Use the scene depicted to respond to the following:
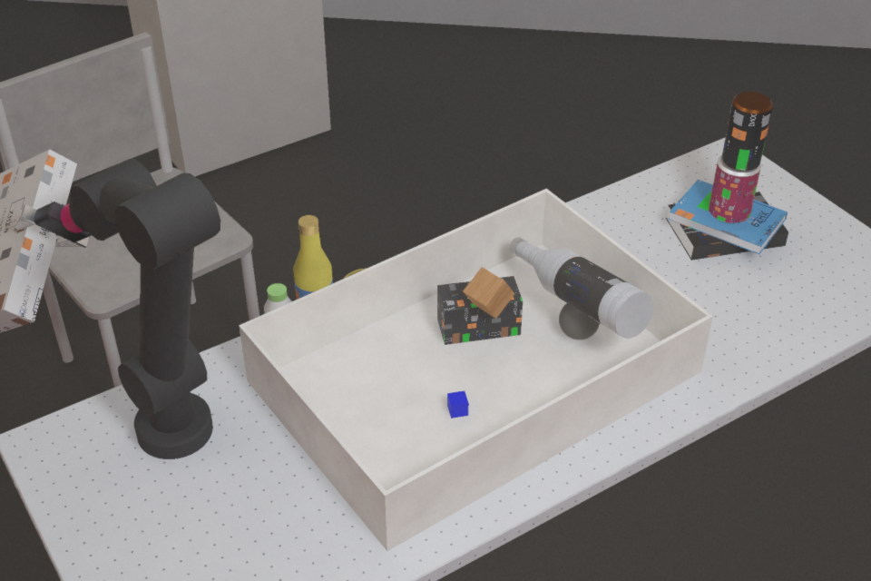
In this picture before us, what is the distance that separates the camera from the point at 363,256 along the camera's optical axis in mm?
3583

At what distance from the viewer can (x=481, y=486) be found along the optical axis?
1699mm

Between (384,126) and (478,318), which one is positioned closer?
(478,318)

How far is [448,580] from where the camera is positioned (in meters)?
2.719

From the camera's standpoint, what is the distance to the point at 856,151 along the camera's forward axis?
3996 millimetres

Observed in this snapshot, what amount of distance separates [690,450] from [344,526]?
1.539 meters

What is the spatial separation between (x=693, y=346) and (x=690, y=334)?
0.034 meters

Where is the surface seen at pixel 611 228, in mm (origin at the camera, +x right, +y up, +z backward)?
(320, 113, -2184)

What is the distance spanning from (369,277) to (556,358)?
0.327m

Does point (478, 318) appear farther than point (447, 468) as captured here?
Yes

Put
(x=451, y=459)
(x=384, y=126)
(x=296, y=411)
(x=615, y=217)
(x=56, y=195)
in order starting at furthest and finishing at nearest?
(x=384, y=126) > (x=615, y=217) > (x=56, y=195) > (x=296, y=411) > (x=451, y=459)

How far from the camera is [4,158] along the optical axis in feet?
9.206

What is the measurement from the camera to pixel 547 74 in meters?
4.359

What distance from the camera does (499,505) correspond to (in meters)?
1.707

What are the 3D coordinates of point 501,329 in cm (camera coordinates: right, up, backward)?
(10.7, -6.3, -194.9)

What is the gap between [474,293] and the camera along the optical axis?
6.101ft

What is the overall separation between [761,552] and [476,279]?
1301mm
